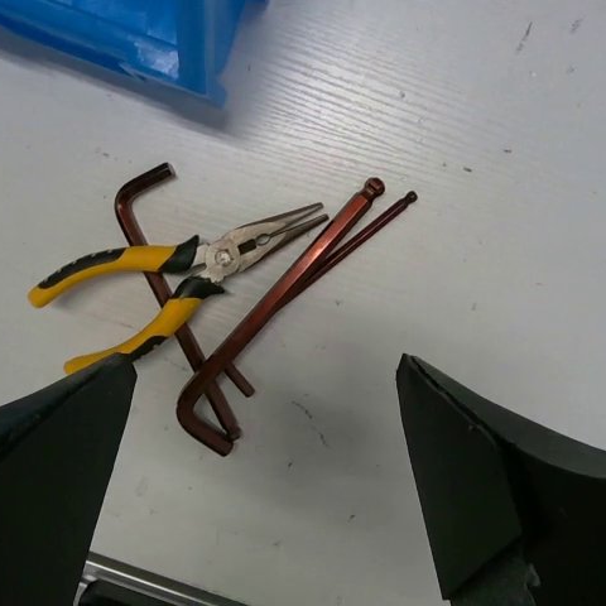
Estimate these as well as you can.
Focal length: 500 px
[request] What's the left-right separation from the fingertips to the hex key located at [159, 285]?
[reply] Left by 0.065 metres.
[request] How far forward is the hex key located at [159, 285], measured from the fingertips along where the gripper points?
[reply] Approx. 0.104 metres.
[request] Is the target, the pliers located at [160, 328], left or right of where the fingers are?
[reply] Left.
